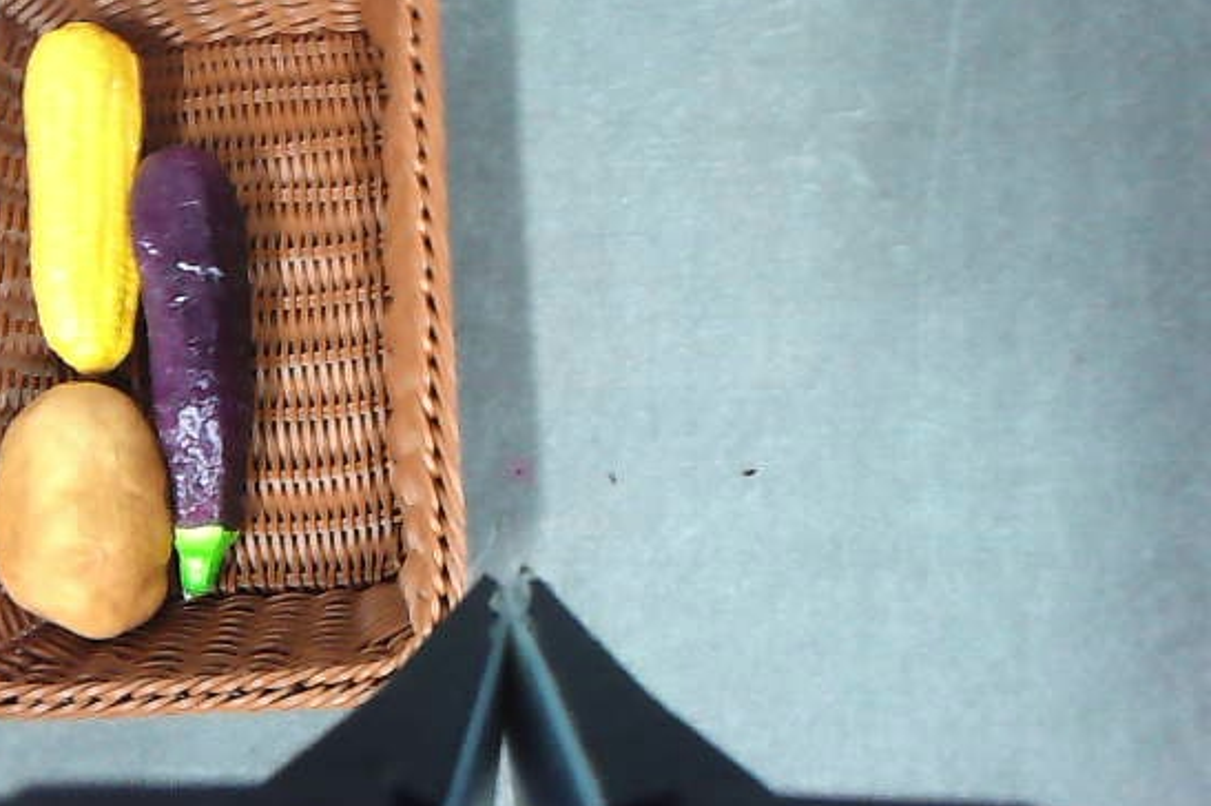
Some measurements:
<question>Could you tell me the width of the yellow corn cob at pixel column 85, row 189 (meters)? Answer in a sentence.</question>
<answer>From the image, the width of the yellow corn cob at pixel column 85, row 189 is estimated at 0.039 meters.</answer>
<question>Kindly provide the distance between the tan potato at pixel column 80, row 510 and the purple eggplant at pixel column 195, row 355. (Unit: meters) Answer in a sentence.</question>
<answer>The direct distance between the tan potato at pixel column 80, row 510 and the purple eggplant at pixel column 195, row 355 works out to 0.067 meters.</answer>
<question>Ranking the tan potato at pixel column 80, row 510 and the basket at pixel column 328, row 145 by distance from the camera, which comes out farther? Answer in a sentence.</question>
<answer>Between the tan potato at pixel column 80, row 510 and the basket at pixel column 328, row 145, the one lying at greater depth is the basket.</answer>
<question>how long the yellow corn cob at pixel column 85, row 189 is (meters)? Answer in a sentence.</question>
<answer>The span of the yellow corn cob at pixel column 85, row 189 along its longest direction is 0.131 meters.</answer>
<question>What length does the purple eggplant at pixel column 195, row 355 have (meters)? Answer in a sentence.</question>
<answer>In real life, the purple eggplant at pixel column 195, row 355 is about 0.154 meters long.</answer>
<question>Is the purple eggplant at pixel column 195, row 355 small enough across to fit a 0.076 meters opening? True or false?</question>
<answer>True</answer>
